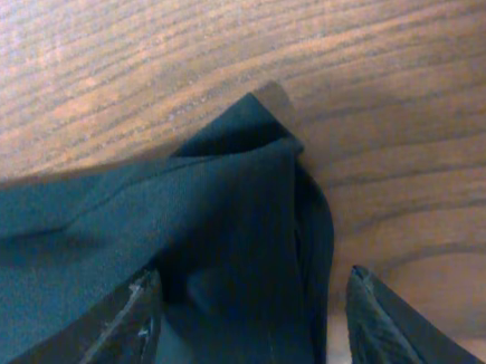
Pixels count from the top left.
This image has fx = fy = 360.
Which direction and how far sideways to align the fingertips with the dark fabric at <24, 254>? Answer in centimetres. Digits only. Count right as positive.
-9.6
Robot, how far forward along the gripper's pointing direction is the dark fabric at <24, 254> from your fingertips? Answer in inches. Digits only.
1.9
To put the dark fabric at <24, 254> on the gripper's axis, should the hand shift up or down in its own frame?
down
